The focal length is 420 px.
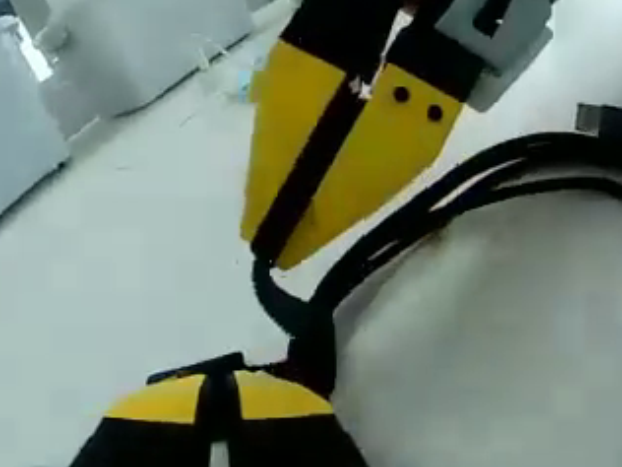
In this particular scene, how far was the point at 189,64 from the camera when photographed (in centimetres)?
71.4

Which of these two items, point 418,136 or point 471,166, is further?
point 471,166

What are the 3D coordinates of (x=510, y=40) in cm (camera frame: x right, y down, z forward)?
(5.5, -4.6, 9.1)

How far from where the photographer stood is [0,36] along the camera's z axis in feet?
1.488

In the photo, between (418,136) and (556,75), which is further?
(556,75)

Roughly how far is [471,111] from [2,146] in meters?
0.643

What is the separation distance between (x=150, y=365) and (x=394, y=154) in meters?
0.139

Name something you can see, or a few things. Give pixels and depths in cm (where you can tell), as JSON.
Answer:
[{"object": "white table", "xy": [89, 265], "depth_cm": 27.2}, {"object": "black data cable", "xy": [384, 245]}]

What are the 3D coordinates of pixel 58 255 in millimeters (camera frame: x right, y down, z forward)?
(-217, 25, 314)

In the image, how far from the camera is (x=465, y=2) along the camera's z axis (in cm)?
9.1

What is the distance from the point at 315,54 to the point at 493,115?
5.91 inches

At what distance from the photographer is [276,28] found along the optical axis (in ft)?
2.430

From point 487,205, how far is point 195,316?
13.6 centimetres

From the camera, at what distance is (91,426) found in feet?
0.485

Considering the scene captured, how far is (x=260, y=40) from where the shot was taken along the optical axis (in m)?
0.693

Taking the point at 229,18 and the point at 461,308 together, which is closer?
the point at 461,308

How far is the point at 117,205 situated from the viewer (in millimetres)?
343

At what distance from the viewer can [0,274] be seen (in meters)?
0.339
